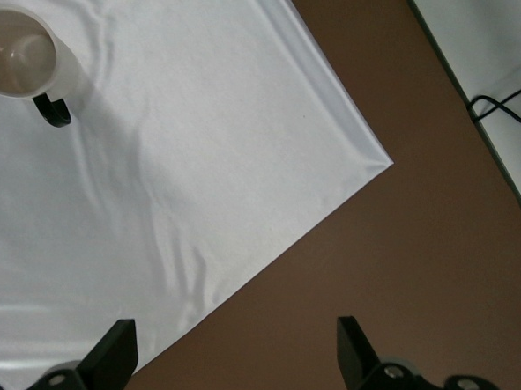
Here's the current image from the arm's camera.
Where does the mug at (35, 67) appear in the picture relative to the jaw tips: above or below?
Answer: above
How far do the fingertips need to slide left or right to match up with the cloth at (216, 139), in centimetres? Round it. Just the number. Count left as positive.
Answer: +5
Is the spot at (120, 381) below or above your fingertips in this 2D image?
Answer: below
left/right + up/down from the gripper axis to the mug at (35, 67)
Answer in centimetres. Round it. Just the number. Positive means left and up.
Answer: [+27, +20]
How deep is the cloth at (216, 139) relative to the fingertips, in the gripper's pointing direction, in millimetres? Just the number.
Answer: 351
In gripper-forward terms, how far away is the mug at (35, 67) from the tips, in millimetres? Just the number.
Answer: 295
